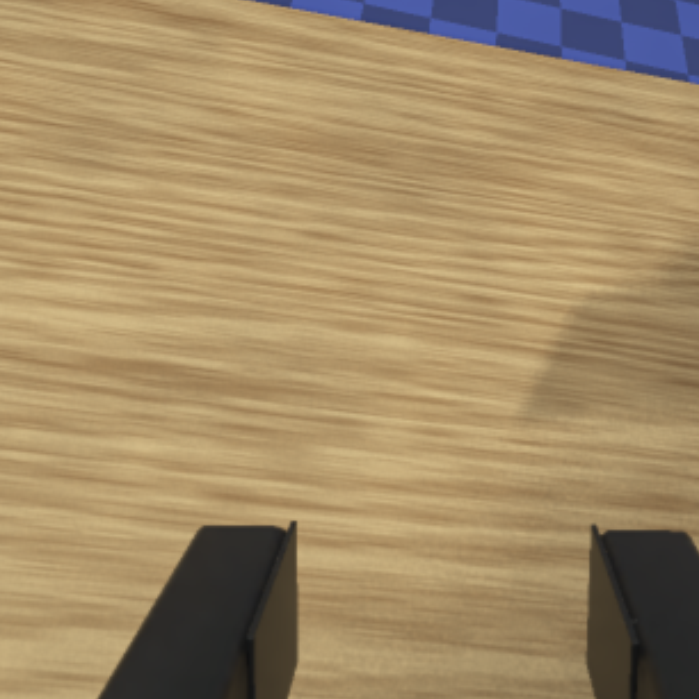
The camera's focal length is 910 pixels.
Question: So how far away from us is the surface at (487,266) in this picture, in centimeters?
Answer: 20.9cm.

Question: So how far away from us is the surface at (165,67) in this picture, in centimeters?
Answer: 23.2cm.

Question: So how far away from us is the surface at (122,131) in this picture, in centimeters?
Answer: 21.7cm.

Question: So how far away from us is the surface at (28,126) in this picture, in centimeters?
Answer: 21.4cm.

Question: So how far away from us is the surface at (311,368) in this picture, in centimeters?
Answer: 18.7cm.

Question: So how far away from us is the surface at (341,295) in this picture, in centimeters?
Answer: 19.9cm.

